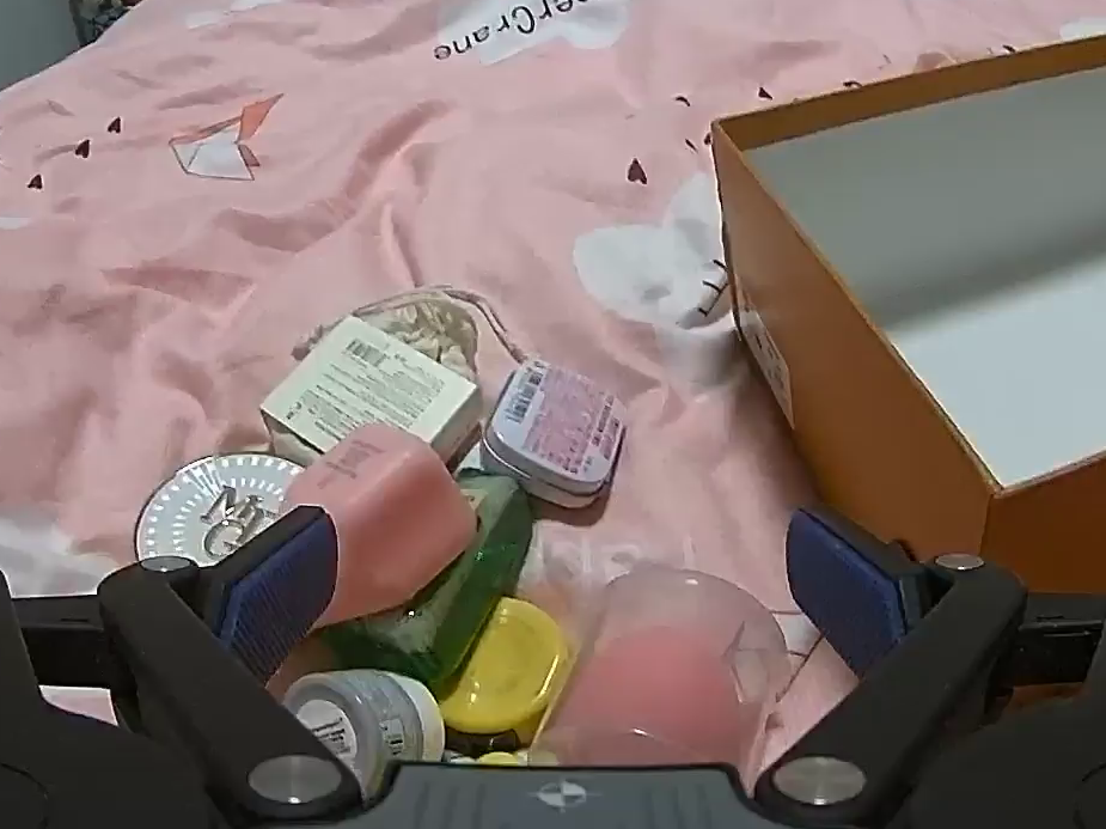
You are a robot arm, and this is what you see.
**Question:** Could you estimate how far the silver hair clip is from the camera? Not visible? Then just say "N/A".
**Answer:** N/A

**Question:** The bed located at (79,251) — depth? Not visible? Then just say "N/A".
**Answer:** About 39.9 centimetres.

